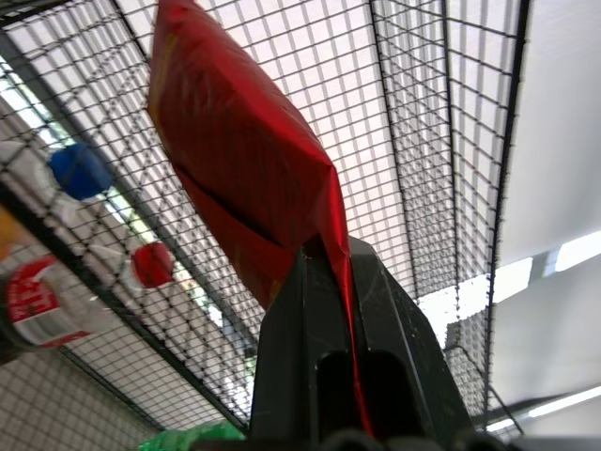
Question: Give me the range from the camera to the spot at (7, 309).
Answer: 0.228 metres.

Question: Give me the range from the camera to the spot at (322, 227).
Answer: 0.081 metres.

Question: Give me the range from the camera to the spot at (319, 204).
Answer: 0.083 metres.

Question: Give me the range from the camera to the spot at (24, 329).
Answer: 0.231 metres.

